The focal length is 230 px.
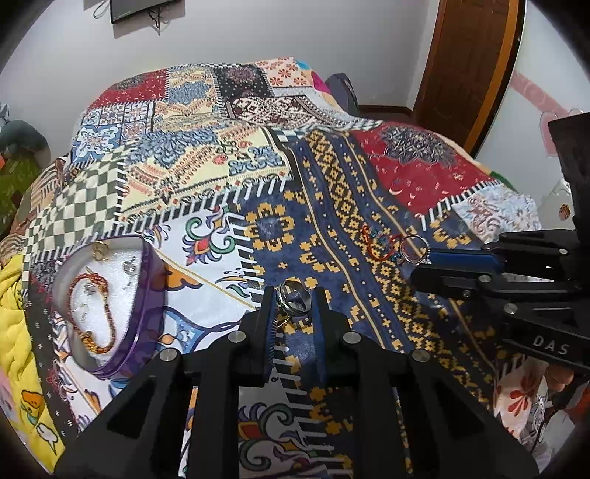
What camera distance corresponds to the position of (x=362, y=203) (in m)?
0.22

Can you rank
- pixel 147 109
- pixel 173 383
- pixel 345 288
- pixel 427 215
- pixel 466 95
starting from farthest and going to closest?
pixel 466 95 > pixel 147 109 > pixel 427 215 > pixel 345 288 > pixel 173 383

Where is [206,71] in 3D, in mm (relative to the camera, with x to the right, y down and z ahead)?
(-268, -499, 506)

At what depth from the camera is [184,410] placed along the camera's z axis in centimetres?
5.3

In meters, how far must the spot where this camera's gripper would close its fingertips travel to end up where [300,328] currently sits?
0.03

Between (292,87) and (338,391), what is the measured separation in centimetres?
68.0

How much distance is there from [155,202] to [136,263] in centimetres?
7.4

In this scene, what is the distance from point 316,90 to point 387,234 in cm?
60.5

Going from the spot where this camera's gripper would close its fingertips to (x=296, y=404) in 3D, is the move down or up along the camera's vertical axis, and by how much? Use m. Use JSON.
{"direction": "down", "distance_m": 0.063}

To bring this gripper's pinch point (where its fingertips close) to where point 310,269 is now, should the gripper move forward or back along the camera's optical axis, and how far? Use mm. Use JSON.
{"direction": "forward", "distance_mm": 36}

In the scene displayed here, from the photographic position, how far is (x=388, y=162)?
0.790 ft

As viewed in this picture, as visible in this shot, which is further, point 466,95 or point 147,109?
point 466,95

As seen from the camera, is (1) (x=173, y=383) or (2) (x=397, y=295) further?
(2) (x=397, y=295)

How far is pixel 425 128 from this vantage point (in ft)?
5.27

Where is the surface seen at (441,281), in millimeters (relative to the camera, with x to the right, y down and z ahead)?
(82, 25, 107)

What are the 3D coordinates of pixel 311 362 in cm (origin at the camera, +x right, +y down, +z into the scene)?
(0.9, 7.7, 12.4)

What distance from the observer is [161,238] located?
0.17 m

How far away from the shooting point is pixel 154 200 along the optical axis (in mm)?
176

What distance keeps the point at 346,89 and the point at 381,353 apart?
1.58m

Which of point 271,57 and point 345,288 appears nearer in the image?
point 345,288

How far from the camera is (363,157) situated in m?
0.23

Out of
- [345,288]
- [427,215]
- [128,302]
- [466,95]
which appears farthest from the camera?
[466,95]

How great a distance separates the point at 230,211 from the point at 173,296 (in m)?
0.08

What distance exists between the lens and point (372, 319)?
0.14m

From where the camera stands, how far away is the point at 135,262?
125mm

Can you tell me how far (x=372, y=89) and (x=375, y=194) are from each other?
1.86m

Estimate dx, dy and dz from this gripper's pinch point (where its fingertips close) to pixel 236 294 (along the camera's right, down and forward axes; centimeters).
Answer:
(-4.1, 0.5, 1.8)
